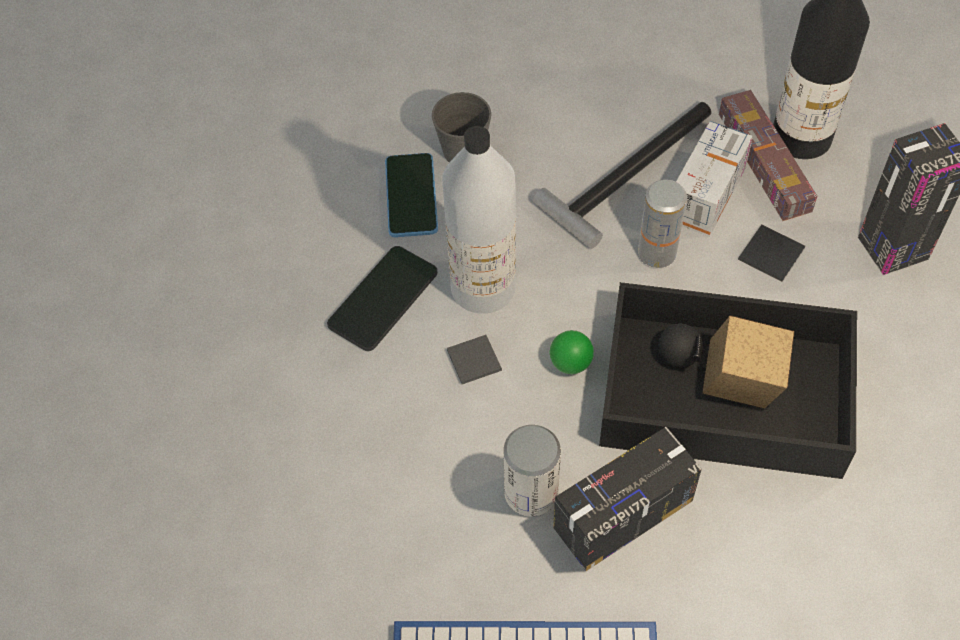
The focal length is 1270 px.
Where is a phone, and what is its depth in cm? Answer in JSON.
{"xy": [382, 298], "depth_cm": 171.0}
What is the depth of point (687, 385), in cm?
163.3
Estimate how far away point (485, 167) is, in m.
1.483
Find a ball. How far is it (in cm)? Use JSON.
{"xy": [678, 345], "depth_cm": 160.4}
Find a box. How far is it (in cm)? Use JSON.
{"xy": [625, 498], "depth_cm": 145.4}
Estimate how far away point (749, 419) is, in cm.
160.4
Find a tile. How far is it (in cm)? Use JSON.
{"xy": [771, 253], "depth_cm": 173.7}
